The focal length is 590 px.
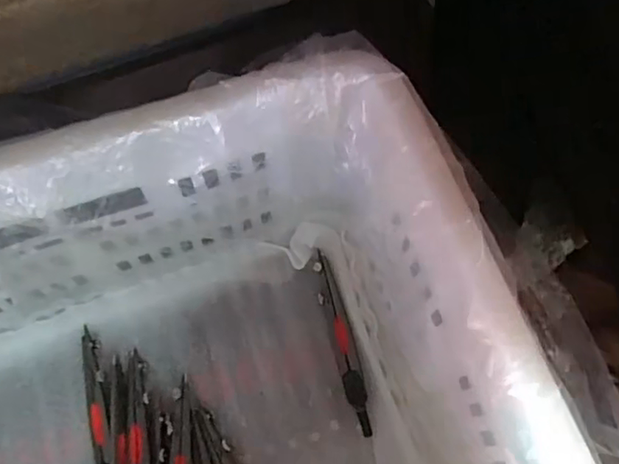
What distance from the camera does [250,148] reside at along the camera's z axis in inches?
11.24

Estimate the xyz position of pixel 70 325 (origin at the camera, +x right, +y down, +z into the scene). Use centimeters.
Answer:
(-16.0, 6.3, 39.5)

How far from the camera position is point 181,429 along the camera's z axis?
0.39m

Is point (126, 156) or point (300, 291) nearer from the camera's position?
point (126, 156)

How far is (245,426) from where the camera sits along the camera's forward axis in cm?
40.2

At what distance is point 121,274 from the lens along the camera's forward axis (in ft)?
1.19

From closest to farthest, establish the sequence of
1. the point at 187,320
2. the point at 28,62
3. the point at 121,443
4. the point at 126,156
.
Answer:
the point at 28,62
the point at 126,156
the point at 121,443
the point at 187,320

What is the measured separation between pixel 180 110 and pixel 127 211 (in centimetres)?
7.1

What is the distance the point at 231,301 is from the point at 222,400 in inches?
2.69

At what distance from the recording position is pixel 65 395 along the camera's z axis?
0.40 m

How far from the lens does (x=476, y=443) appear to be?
0.27 m

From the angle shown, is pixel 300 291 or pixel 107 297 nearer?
pixel 107 297

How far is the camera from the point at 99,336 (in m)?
0.41

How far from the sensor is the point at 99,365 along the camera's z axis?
39.8cm

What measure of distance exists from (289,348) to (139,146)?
214mm

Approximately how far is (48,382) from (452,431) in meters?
0.27

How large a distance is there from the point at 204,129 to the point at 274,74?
39mm

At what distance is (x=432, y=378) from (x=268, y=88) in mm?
165

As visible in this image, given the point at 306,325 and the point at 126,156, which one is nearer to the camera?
the point at 126,156

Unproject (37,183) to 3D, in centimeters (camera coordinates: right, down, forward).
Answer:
(-11.4, -2.1, 24.8)

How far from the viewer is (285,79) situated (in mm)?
258

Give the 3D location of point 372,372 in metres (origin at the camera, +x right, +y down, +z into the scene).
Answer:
(0.043, 0.095, 0.401)

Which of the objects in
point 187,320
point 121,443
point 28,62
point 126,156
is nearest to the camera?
point 28,62
